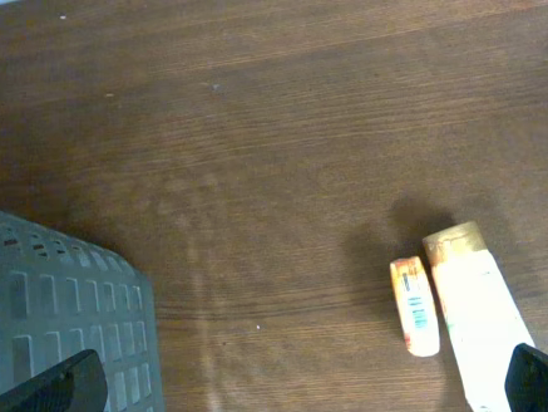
1. Along the approach axis only, how far from the fingertips to the grey slotted basket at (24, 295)? Report lengths in inches. Just the number.
4.5
2. Is the grey slotted basket to the gripper's left or to its right?
left
